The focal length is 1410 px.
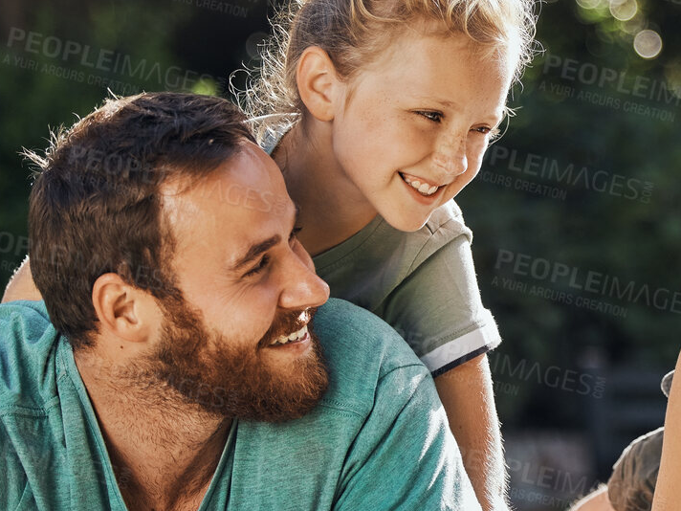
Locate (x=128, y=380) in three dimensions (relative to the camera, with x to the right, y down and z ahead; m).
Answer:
(-0.43, 0.26, 2.98)

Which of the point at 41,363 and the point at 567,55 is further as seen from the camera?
the point at 567,55

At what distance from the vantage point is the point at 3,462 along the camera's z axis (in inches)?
114

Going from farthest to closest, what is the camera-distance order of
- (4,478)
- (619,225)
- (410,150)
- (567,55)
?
(567,55), (619,225), (410,150), (4,478)

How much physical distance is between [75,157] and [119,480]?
68cm

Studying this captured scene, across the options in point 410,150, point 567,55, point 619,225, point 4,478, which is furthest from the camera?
point 567,55

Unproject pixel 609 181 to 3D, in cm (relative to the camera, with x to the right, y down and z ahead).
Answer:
(159, -44, 823)

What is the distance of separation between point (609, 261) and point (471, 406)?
4.76 m

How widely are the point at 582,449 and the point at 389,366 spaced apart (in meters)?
5.72

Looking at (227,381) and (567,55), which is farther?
(567,55)

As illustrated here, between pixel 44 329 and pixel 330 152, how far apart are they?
0.98 meters

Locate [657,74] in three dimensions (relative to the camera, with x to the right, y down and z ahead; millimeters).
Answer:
(2779, -1593, 12112)

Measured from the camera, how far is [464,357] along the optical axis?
3548mm

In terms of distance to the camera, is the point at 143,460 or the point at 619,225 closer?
the point at 143,460

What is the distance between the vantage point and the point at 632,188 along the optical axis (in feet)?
26.6

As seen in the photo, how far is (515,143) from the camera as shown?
8517 mm

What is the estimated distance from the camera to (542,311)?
7.97 m

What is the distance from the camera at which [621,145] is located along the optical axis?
27.3 ft

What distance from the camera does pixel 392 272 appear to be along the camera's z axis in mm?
3719

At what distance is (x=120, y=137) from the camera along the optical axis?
299 cm

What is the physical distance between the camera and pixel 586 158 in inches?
329

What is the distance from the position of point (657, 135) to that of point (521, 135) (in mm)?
823

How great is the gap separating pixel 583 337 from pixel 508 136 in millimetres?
1302
